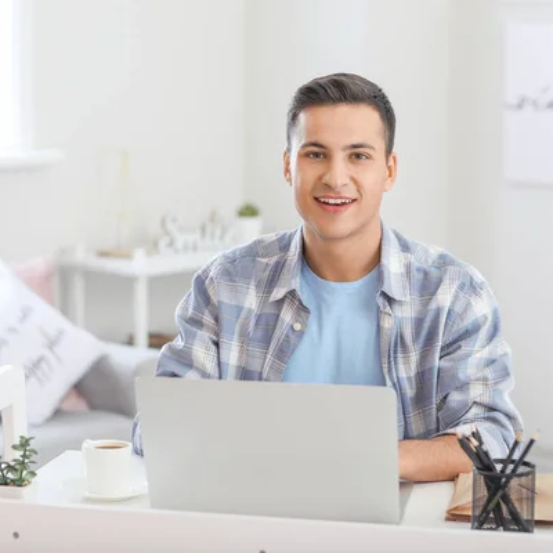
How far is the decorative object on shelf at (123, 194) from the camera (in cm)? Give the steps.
Edge pixels: (130, 148), (122, 254)
Real span ≈ 26.9 cm
Span in the image = √((130 - 122)² + (254 - 148)²) = 106 px
Focal length ≈ 2180 px
Depth = focal length × real span / span in the image = 2180 × 26.9 / 106 = 553.2 cm
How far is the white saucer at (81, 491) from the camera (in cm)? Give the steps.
Edge pixels: (60, 484), (147, 493)
Real span ≈ 11.3 cm
Span in the image = √((147 - 60)² + (493 - 484)²) = 87 px
Depth = focal length × real span / span in the image = 2180 × 11.3 / 87 = 283.1 cm
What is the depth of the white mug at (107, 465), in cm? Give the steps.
Edge pixels: (107, 439), (107, 498)
Real span ≈ 7.6 cm
Span in the image = 498 - 439 = 59 px
Depth = focal length × real span / span in the image = 2180 × 7.6 / 59 = 280.8 cm
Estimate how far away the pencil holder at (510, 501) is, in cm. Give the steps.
Edge pixels: (525, 461), (525, 532)
Real span ≈ 8.7 cm
Span in the image = 532 - 461 = 71 px
Depth = focal length × real span / span in the image = 2180 × 8.7 / 71 = 267.1 cm
